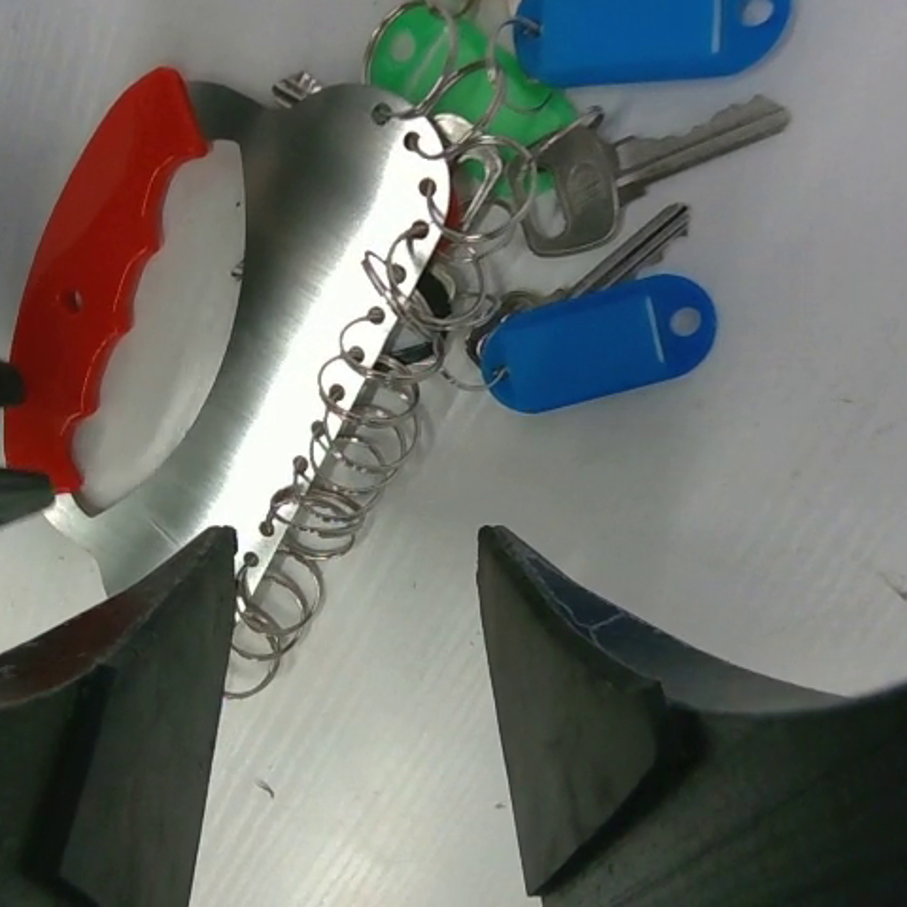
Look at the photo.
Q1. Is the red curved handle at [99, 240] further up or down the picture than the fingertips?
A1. Up

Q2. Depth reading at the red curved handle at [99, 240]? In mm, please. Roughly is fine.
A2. 176 millimetres

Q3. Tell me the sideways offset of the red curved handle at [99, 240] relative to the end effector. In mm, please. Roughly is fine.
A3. Left: 62 millimetres

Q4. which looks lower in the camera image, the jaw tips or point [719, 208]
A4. The jaw tips

